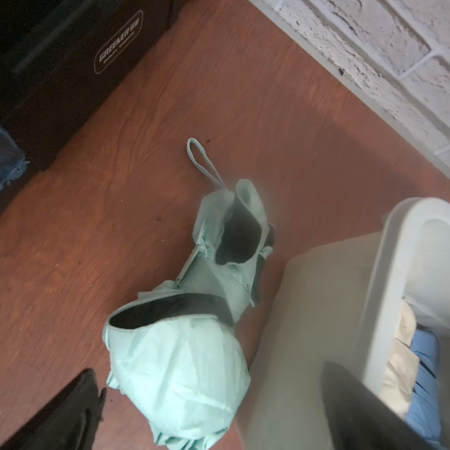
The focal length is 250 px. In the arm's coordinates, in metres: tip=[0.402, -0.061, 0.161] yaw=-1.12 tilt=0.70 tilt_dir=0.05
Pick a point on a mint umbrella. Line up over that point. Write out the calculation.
Mint umbrella: at (180, 382)
Where the gripper would land: (184, 339)
Error right in the image ≈ -0.001 m
Error up in the image ≈ -0.024 m
Image right, in the arm's axes = (cos(yaw), sin(yaw)) = (cos(-1.12), sin(-1.12)) = (0.436, -0.900)
Image up, in the arm's axes = (-sin(yaw), cos(yaw)) = (0.900, 0.436)
Move = error right * image right + error up * image up = -0.001 * (0.436, -0.900) + (-0.024) * (0.900, 0.436) = (-0.022, -0.010) m
Goal = tip + move = (0.402, -0.061) + (-0.022, -0.010) = (0.380, -0.071) m
Length of the move = sqrt((-0.022)^2 + (-0.010)^2) = 0.024 m
Lined up to begin with (within 0.02 m)? 0.024 >= 0.02, so no
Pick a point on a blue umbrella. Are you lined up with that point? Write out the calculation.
Blue umbrella: at (424, 390)
Where the gripper would land: (184, 339)
Error right in the image ≈ 0.268 m
Error up in the image ≈ -0.076 m
Image right, in the arm's axes = (cos(yaw), sin(yaw)) = (cos(-1.12), sin(-1.12)) = (0.436, -0.900)
Image up, in the arm's axes = (-sin(yaw), cos(yaw)) = (0.900, 0.436)
Move = error right * image right + error up * image up = 0.268 * (0.436, -0.900) + (-0.076) * (0.900, 0.436) = (0.048, -0.274) m
Goal = tip + move = (0.402, -0.061) + (0.048, -0.274) = (0.450, -0.335) m
Length of the move = sqrt(0.048^2 + (-0.274)^2) = 0.278 m
Lined up (within 0.02 m)? 0.278 >= 0.02, so no
